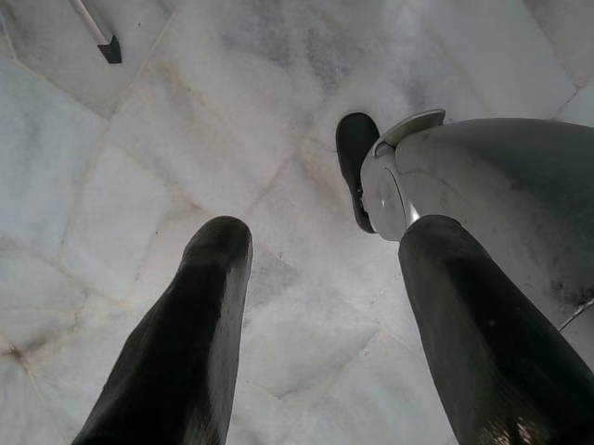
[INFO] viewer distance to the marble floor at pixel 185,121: 57.9 cm
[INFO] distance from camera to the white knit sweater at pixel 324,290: Not in frame
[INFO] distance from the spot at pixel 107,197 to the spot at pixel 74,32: 25.0 cm
